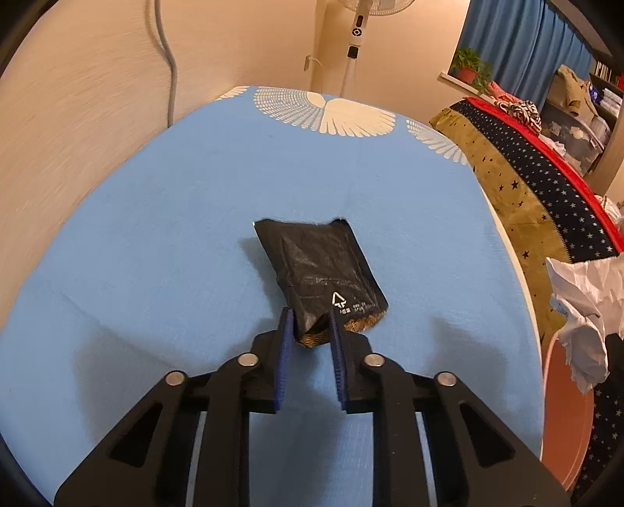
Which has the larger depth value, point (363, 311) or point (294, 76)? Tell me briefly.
Point (294, 76) is further away.

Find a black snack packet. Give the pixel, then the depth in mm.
(324, 269), 140 mm

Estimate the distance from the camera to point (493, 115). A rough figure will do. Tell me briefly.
Roughly 537 mm from the viewpoint.

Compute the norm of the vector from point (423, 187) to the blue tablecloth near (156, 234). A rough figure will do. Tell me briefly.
They're about 281 mm apart.

